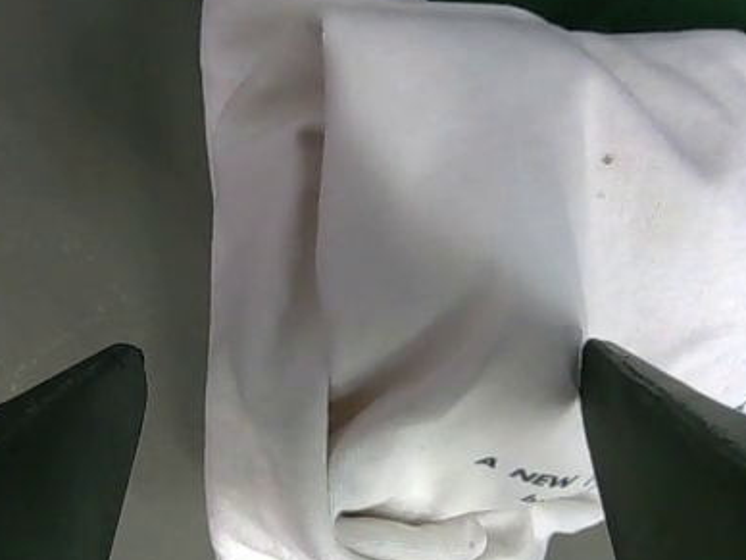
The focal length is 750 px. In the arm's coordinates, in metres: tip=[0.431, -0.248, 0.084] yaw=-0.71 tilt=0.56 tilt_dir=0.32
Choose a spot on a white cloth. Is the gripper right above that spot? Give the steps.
White cloth: at (466, 191)
Where the gripper would land: (358, 361)
Error right in the image ≈ 0.016 m
Error up in the image ≈ 0.038 m
Image right, in the arm's axes = (cos(yaw), sin(yaw)) = (cos(-0.71), sin(-0.71)) = (0.758, -0.652)
Image up, in the arm's axes = (-sin(yaw), cos(yaw)) = (0.652, 0.758)
Move = error right × image right + error up × image up = 0.016 × (0.758, -0.652) + 0.038 × (0.652, 0.758) = (0.037, 0.018) m
New position = tip + move = (0.431, -0.248) + (0.037, 0.018) = (0.468, -0.230) m
Distance to move = √(0.037² + 0.018²) = 0.041 m
Lined up (within 0.02 m)? 0.041 ≥ 0.02, so no
